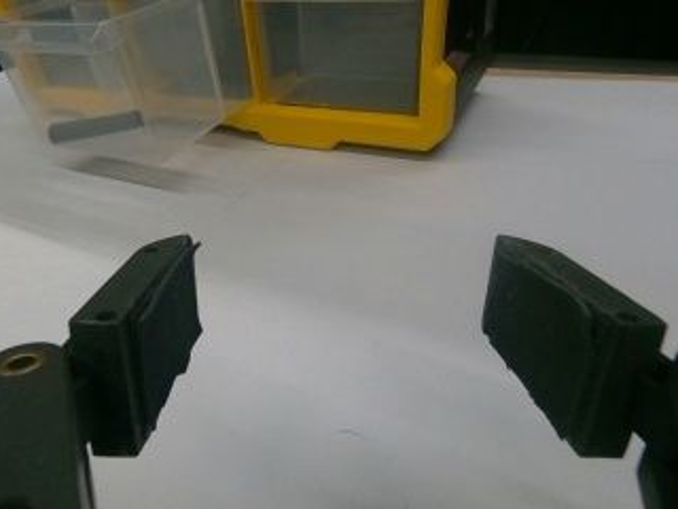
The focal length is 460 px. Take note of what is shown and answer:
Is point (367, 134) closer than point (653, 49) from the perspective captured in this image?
Yes

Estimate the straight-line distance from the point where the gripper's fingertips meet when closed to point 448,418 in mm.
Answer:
67

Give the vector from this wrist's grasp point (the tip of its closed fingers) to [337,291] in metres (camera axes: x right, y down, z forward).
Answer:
(-0.001, 0.007, 0.087)

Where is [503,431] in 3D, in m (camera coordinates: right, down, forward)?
(0.050, 0.055, 0.146)

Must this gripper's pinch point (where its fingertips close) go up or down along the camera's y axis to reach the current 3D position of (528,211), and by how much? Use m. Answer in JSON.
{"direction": "up", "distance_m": 0.031}

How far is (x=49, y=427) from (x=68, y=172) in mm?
310

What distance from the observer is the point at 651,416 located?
7.3 cm

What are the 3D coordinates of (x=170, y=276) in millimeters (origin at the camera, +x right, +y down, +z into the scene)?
(-31, 4, 82)

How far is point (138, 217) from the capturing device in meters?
0.257

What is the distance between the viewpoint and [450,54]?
0.278 metres

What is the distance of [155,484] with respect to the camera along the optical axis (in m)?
0.134

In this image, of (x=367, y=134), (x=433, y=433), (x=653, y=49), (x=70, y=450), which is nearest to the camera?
(x=70, y=450)

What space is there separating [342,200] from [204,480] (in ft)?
0.540

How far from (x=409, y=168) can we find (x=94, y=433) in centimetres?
24.4

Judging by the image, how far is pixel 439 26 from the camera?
0.822ft

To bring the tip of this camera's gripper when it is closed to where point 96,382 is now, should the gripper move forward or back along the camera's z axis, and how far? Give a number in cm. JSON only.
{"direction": "back", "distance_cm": 4.6}

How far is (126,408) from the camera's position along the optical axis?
0.223ft

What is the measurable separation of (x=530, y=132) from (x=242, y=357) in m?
0.248

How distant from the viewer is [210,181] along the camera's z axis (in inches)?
11.30

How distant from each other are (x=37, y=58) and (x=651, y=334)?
308mm

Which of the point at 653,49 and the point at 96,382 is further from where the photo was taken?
the point at 653,49

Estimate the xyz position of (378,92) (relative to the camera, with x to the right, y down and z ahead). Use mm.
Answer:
(24, -101, 288)

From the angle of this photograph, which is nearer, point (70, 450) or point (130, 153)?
point (70, 450)

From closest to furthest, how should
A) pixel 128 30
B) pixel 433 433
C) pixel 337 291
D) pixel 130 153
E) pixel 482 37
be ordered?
pixel 433 433 → pixel 337 291 → pixel 128 30 → pixel 130 153 → pixel 482 37

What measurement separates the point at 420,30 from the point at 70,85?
0.659 ft

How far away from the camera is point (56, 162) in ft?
1.063

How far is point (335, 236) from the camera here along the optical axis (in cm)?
23.2
